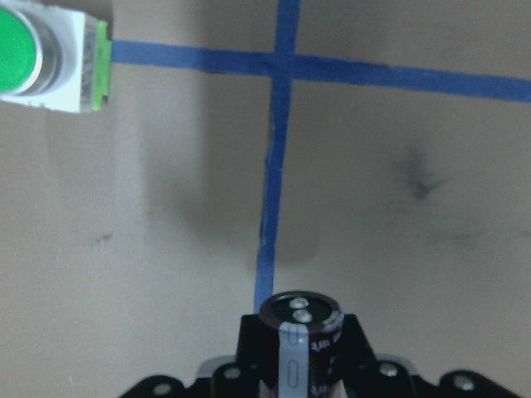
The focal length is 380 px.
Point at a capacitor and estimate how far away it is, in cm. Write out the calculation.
Location: (301, 322)
Endpoints: (262, 344), (338, 344)
Apparent size = 338 − 262 = 76 px
Actual size ≈ 2.5 cm
Depth = focal length × actual size ÷ apparent size = 380 × 2.5 ÷ 76 = 12.5 cm
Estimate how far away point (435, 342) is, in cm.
22.2
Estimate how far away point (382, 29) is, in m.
0.17
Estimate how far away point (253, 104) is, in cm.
17.8
